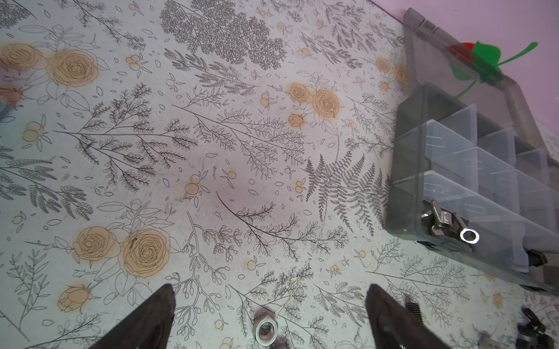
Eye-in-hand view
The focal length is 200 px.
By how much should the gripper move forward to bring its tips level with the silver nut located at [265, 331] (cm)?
Something like 4.8 cm.
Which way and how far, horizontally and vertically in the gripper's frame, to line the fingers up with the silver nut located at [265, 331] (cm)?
Move 0.4 cm left and 11.7 cm down.
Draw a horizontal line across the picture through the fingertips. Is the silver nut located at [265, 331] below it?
Yes.
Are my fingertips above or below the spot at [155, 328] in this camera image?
The fingertips appear above the spot at [155, 328] in the camera image.
